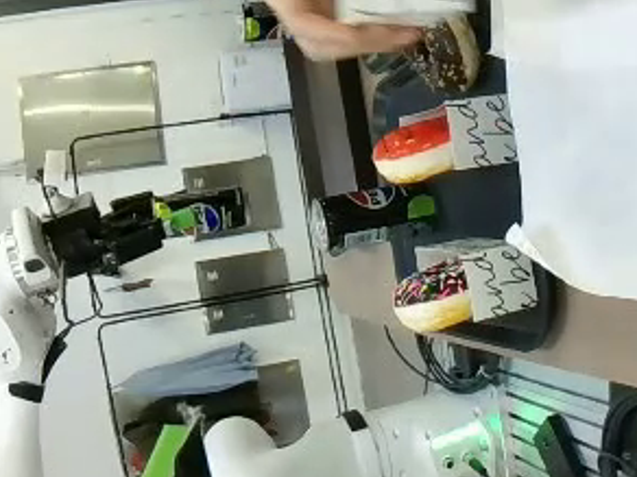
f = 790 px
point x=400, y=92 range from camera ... 795mm
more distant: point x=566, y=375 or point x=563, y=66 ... point x=566, y=375
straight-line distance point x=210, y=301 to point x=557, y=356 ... 2740mm
